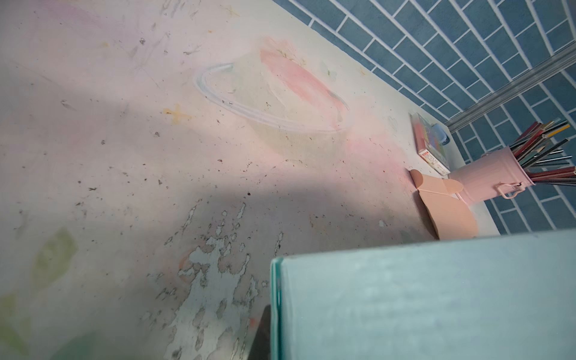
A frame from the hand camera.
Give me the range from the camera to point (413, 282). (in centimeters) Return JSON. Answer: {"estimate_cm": 6.2}
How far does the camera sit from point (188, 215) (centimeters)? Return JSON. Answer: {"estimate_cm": 16.6}
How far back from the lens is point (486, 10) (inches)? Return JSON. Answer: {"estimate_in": 18.1}
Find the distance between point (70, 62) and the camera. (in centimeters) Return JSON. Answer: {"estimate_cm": 16.5}
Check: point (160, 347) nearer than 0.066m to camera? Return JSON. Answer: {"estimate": false}
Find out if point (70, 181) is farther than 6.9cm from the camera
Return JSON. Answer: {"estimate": true}
